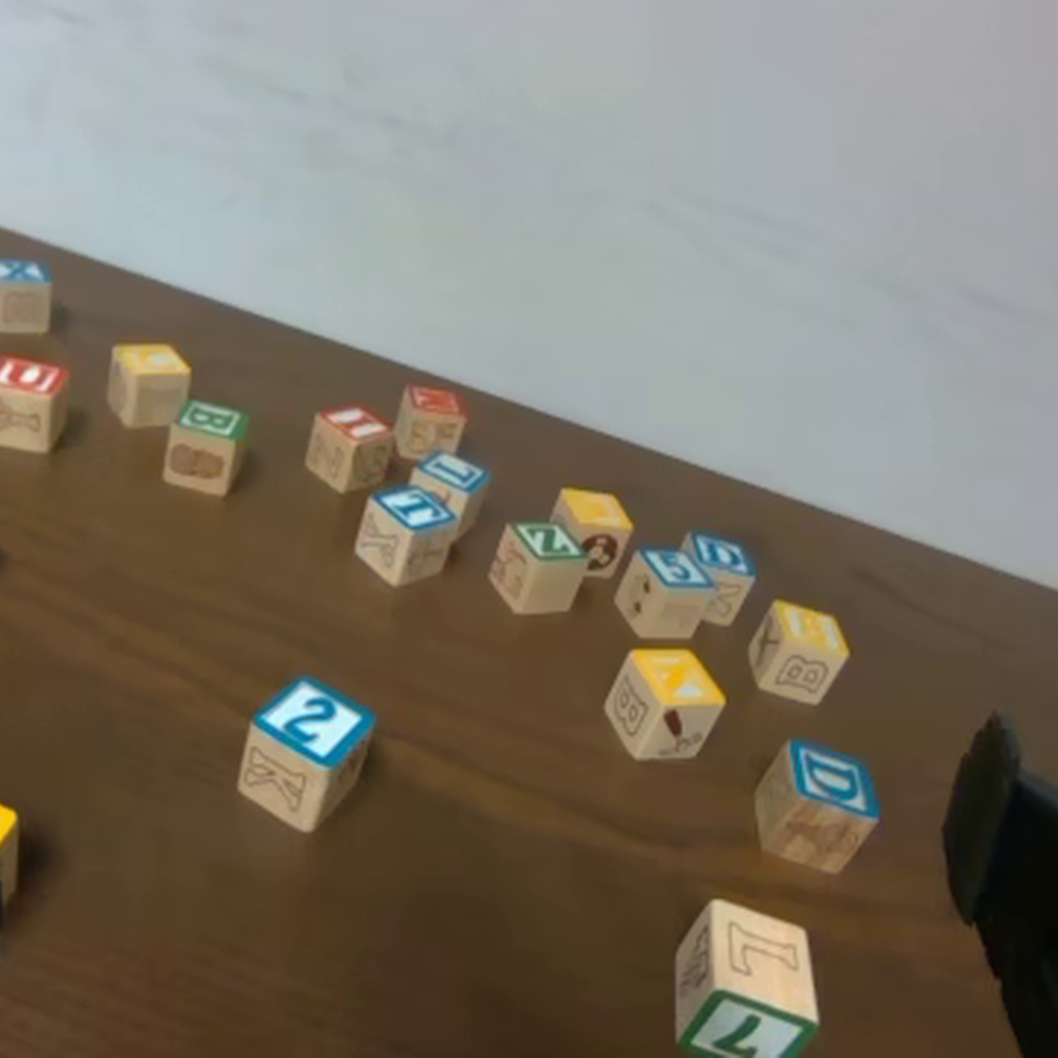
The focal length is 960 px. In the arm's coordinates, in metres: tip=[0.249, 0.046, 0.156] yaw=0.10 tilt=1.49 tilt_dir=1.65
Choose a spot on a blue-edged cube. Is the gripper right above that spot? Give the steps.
Blue-edged cube: at (818, 803)
Going straight down, the gripper lands: below the picture
Error right in the picture ≈ 0.165 m
Error up in the picture ≈ 0.176 m
Picture right, in the arm's axes = (cos(yaw), sin(yaw)) = (cos(0.10), sin(0.10)) = (0.995, 0.100)
Picture up, in the arm's axes = (-sin(yaw), cos(yaw)) = (-0.100, 0.995)
Move = error right × picture right + error up × picture up = 0.165 × (0.995, 0.100) + 0.176 × (-0.100, 0.995) = (0.147, 0.192) m
Target = tip + move = (0.249, 0.046) + (0.147, 0.192) = (0.396, 0.238) m
Distance to move = √(0.147² + 0.192²) = 0.242 m
Lined up (within 0.02 m)? 0.242 ≥ 0.02, so no
